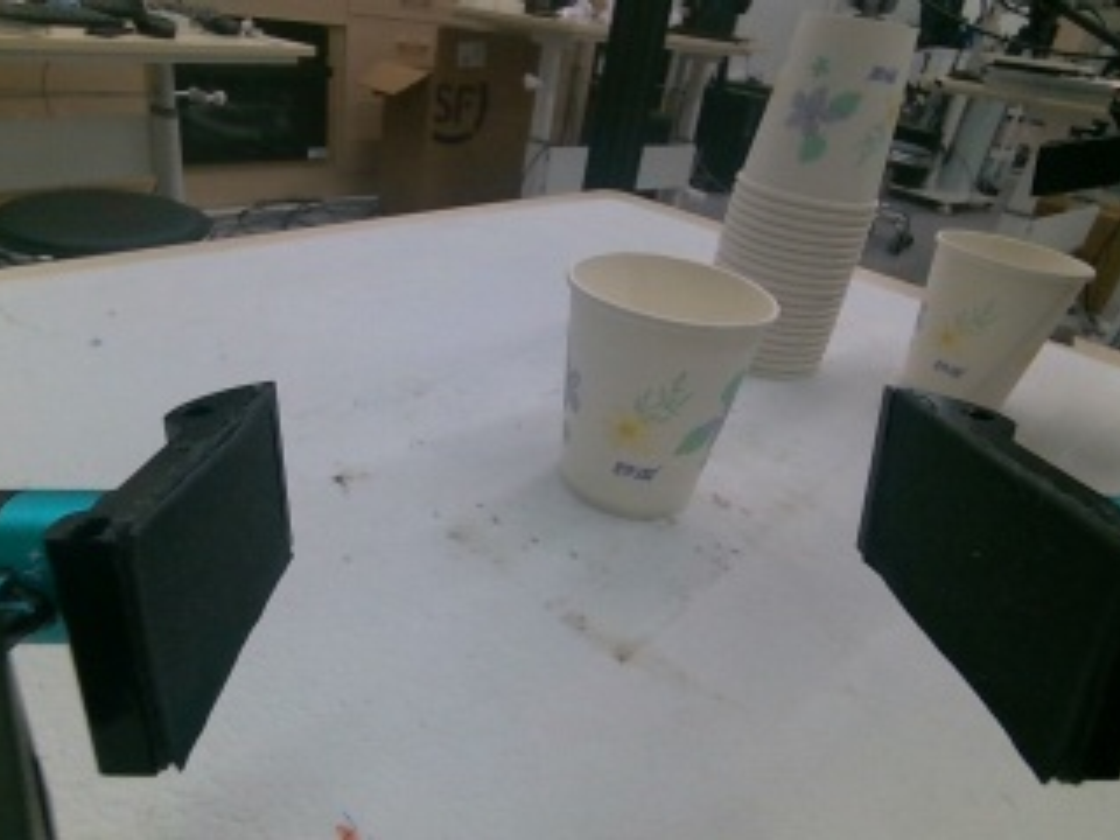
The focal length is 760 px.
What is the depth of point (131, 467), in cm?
26.8
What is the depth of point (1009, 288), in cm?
36.5
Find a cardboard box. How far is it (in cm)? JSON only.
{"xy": [460, 106], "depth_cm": 257.5}
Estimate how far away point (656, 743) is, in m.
0.195
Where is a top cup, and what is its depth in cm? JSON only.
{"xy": [820, 152], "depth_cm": 35.8}
